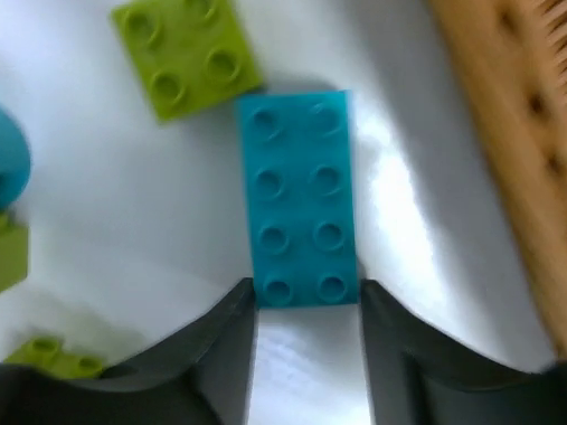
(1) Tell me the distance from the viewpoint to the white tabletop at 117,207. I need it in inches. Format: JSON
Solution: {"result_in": 5.8}
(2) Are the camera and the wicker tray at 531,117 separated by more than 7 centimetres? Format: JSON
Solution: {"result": true}
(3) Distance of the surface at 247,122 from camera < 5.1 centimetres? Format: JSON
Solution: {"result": false}
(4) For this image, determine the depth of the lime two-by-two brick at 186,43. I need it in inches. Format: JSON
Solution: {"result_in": 4.7}
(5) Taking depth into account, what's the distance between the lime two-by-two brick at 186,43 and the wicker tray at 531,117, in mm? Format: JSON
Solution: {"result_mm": 97}
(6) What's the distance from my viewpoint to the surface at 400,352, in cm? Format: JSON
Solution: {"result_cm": 8.2}
